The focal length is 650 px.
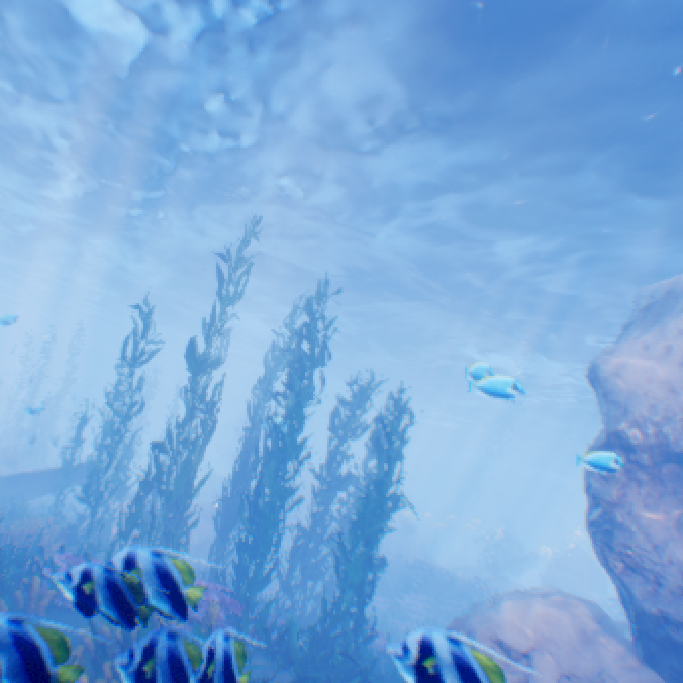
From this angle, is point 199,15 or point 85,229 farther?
point 85,229

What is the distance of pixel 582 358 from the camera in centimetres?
3150

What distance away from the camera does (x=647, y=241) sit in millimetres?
19370

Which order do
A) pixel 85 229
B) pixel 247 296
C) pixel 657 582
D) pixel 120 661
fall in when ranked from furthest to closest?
pixel 247 296 → pixel 85 229 → pixel 657 582 → pixel 120 661

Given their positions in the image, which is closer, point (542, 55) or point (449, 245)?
point (542, 55)

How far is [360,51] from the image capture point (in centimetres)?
1367

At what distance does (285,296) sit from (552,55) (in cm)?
2168

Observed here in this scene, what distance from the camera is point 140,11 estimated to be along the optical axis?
44.6 ft

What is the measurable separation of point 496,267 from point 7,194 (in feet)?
71.4

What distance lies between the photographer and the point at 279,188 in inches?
828

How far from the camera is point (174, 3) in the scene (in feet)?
43.1

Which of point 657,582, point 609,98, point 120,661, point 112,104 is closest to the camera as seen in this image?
point 120,661

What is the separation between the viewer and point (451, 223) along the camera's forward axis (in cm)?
2083

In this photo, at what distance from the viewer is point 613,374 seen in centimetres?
1181

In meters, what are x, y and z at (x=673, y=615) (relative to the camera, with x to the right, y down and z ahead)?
(4.38, 3.67, 9.97)

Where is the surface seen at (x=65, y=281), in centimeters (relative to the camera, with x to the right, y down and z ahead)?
(-1971, -429, 4321)

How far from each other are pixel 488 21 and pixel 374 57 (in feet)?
8.23

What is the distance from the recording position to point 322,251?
2577 centimetres

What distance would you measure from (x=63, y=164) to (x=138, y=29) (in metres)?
10.5

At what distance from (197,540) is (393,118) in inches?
666

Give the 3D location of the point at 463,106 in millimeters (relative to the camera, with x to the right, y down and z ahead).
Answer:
(2622, -5334, 14887)

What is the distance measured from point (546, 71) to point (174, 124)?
10233mm

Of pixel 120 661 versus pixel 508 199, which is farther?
pixel 508 199
